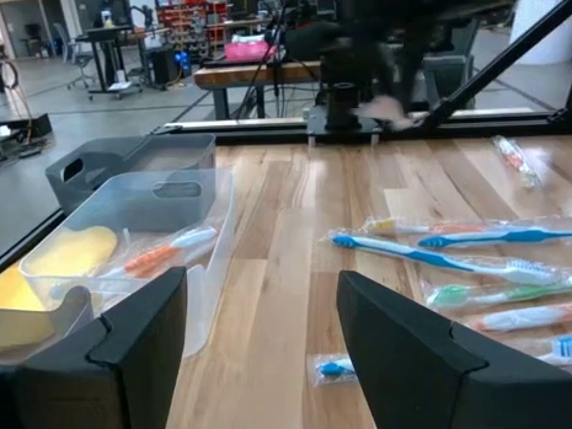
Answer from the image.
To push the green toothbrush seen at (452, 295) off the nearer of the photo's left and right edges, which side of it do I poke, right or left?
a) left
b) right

a

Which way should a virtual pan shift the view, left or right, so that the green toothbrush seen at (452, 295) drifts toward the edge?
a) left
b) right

a

